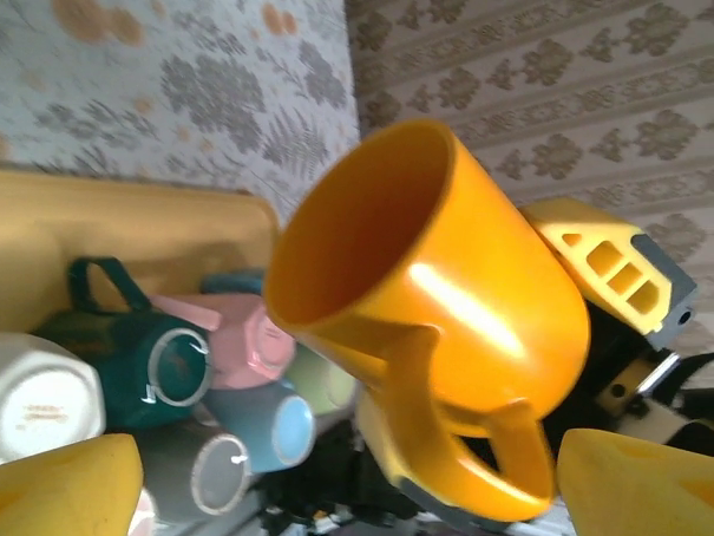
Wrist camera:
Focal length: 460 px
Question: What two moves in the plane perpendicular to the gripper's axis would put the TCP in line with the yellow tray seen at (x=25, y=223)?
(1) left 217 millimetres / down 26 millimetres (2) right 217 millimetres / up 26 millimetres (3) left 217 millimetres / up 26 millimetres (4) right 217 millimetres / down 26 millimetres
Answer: (1) left 217 millimetres / down 26 millimetres

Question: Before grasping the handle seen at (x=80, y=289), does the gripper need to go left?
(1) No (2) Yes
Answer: (2) Yes

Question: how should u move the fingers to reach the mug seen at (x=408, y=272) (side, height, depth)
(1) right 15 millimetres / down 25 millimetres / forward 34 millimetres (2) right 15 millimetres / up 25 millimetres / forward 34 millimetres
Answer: (2) right 15 millimetres / up 25 millimetres / forward 34 millimetres

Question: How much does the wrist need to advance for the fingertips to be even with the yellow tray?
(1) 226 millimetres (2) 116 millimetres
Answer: (1) 226 millimetres

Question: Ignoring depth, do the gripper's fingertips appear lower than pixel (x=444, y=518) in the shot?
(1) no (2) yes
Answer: (1) no

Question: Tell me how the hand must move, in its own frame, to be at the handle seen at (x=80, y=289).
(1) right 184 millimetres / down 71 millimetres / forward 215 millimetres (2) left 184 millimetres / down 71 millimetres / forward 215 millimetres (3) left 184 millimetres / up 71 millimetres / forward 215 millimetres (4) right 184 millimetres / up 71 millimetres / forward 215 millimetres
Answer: (2) left 184 millimetres / down 71 millimetres / forward 215 millimetres

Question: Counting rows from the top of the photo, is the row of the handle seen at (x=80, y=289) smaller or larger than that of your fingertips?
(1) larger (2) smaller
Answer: (2) smaller

